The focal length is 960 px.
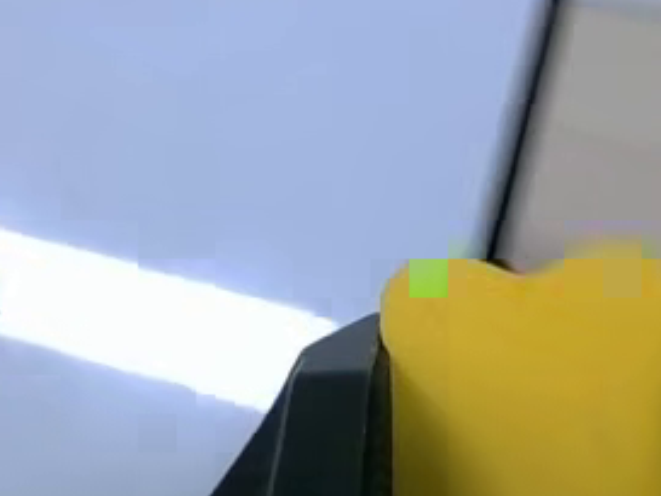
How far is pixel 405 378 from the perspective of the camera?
8.8 cm

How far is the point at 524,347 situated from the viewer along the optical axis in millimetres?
88

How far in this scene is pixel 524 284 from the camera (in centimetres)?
9.2

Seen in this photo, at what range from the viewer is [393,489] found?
84mm

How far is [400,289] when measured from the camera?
0.311 feet

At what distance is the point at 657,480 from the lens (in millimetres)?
81

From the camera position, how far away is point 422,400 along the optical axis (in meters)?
0.087
